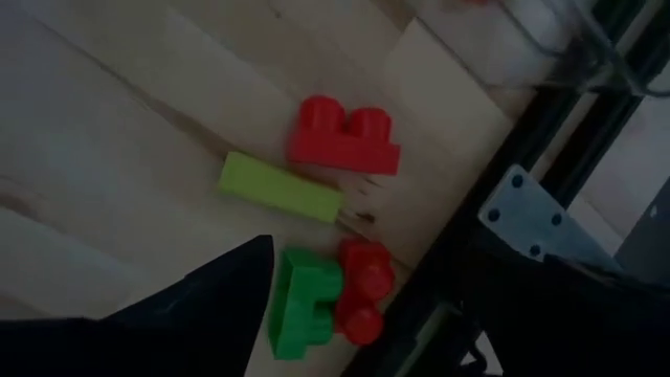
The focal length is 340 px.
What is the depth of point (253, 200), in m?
0.201
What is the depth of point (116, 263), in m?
0.200
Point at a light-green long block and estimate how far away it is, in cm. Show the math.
Location: (252, 179)
Opposite edges: (223, 170), (339, 207)
Size in the image = sqrt((339 - 223)^2 + (207 - 170)^2) = 122 px
True size ≈ 7.4 cm
Distance = focal length * true size / size in the image = 340 * 7.4 / 122 = 20.6 cm
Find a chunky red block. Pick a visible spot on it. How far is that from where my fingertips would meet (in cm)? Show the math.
Where the fingertips would meet: at (371, 247), depth ≈ 10.9 cm
Chunky red block: at (331, 142), depth ≈ 19.3 cm
Ahead = object depth - fingertip depth = 19.3 - 10.9 = 8.4 cm
Right of the fingertips ≈ -1.4 cm
Down from the fingertips ≈ -4.5 cm
Total distance = sqrt(ahead^2 + right^2 + down^2) = sqrt(8.4^2 + (-1.4)^2 + (-4.5)^2) = 9.6 cm
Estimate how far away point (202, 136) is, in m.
0.200
